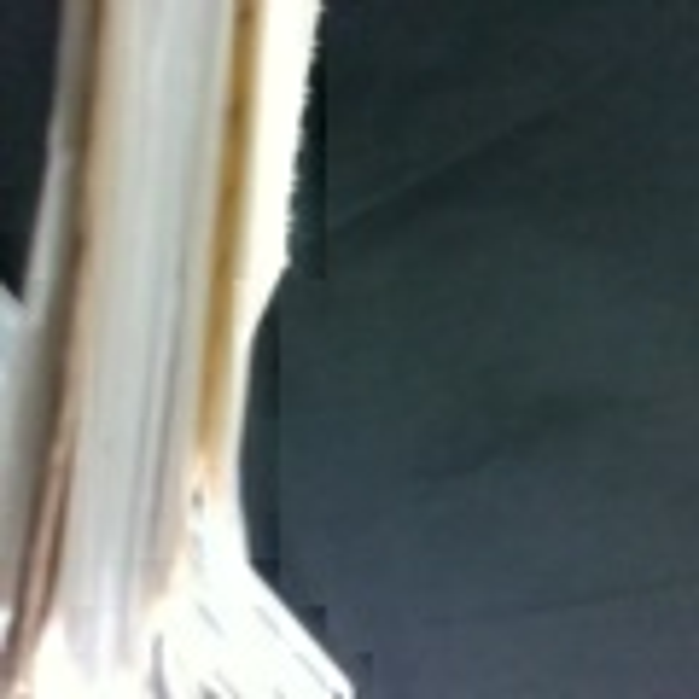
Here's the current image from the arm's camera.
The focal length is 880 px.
the camera and the point at (550,282) more than 300 millimetres apart? yes
What's the as-the-crow-flies distance from the point at (381,26) to the point at (532,433)? (Unit: millimeters) 275 millimetres
Which one is closer to the lens, the point at (532,433) or the point at (381,26), in this image? the point at (381,26)
Which is at a greater distance from the camera, the point at (416,556) or the point at (556,119)? the point at (416,556)
I'd like the distance from the camera to the point at (457,305). (Unit: millimeters) 536 millimetres
what depth is the point at (643,433) at
(Unit: millimeters) 557 millimetres
Between the point at (416,556) and the point at (550,282), how far is it? (Unit: millimeters) 284 millimetres
